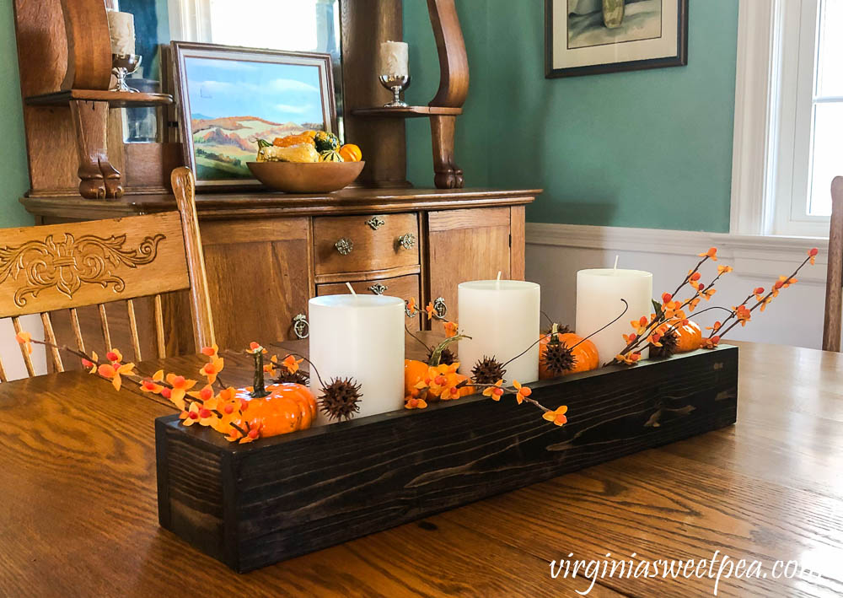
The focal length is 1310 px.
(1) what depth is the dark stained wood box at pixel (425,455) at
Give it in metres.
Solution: 1.257
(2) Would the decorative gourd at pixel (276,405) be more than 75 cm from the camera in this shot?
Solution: Yep.
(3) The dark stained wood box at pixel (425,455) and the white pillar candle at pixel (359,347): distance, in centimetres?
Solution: 12.3
